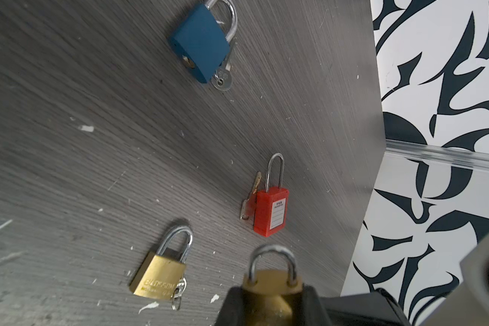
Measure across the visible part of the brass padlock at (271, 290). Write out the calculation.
Physical span: about 2.0 cm
Opposite edges: (243, 290), (301, 290)
Span in pixels = 301 - 243 = 58 px
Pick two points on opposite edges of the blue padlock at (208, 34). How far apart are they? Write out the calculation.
Physical span: about 3.7 cm
Opposite edges: (187, 17), (228, 51)
Span in pixels = sqrt((228 - 187)^2 + (51 - 17)^2) = 53 px
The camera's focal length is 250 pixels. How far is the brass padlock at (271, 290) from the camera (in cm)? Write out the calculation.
Depth = focal length * physical span / span in pixels = 250 * 2.0 / 58 = 8.6 cm
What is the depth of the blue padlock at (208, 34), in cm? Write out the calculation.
Depth = focal length * physical span / span in pixels = 250 * 3.7 / 53 = 17.5 cm
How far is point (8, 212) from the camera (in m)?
0.122
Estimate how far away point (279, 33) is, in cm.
26.8
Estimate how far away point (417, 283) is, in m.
0.668
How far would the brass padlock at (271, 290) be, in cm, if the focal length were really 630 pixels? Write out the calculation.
Depth = focal length * physical span / span in pixels = 630 * 2.0 / 58 = 21.7 cm
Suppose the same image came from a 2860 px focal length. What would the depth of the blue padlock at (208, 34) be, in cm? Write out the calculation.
Depth = focal length * physical span / span in pixels = 2860 * 3.7 / 53 = 199.7 cm
